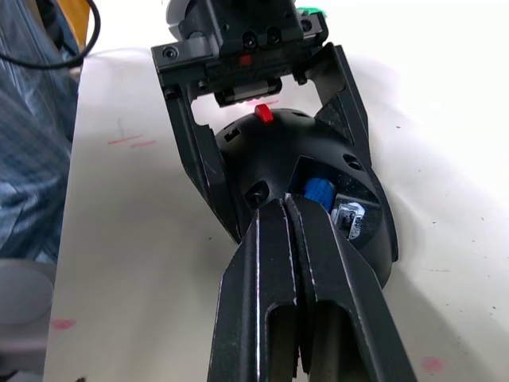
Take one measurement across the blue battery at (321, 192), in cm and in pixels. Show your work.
Real size ≈ 1.3 cm
Edges: (307, 182), (333, 200)
Size in the image = √((333 - 307)² + (200 - 182)²) = 32 px
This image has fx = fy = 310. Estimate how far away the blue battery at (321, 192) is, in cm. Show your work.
Depth = focal length · real size / size in the image = 310 · 1.3 / 32 = 12.6 cm
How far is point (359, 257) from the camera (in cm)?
6.7
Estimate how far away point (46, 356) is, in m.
0.11
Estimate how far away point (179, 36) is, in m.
0.16
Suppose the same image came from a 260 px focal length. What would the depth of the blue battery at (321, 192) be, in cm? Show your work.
Depth = focal length · real size / size in the image = 260 · 1.3 / 32 = 10.6 cm
